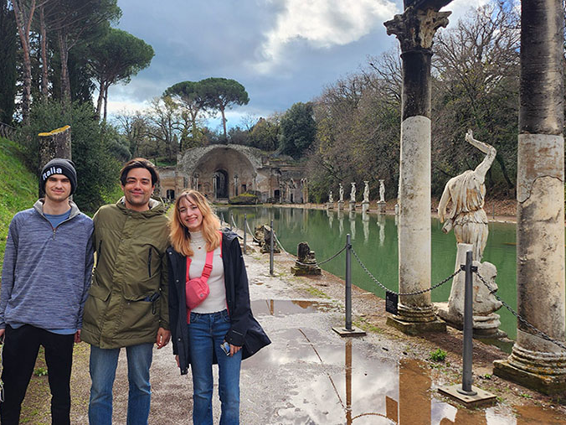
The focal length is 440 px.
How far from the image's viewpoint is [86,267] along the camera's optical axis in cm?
235

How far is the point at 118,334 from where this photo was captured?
223 centimetres

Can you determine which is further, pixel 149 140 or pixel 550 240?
pixel 149 140

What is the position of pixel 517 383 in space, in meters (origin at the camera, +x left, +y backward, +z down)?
(-1.90, -3.60, 1.38)

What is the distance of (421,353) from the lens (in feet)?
14.3

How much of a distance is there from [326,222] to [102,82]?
23696 mm

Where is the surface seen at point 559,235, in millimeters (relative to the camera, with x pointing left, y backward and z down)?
(-2252, -3642, 191)

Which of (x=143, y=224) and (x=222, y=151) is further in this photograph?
(x=222, y=151)

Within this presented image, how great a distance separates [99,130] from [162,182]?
2981 centimetres

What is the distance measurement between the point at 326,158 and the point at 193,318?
3620 cm

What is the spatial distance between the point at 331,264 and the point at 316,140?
36626 mm

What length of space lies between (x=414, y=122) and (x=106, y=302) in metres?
4.15

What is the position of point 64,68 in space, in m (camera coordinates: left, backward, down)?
(12.84, -25.25, -8.47)

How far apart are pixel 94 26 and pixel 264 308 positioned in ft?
82.9

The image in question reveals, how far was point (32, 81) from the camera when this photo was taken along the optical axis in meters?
28.1

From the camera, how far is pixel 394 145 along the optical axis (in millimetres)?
30130

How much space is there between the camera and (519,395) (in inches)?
135

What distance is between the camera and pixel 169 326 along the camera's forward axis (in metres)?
2.36

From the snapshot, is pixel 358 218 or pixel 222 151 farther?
pixel 222 151

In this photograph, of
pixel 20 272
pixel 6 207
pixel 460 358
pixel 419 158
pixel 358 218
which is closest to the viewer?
pixel 20 272

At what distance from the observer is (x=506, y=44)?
25608mm

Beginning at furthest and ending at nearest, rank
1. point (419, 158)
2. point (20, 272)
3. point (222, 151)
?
1. point (222, 151)
2. point (419, 158)
3. point (20, 272)

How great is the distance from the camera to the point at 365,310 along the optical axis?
6.11 meters
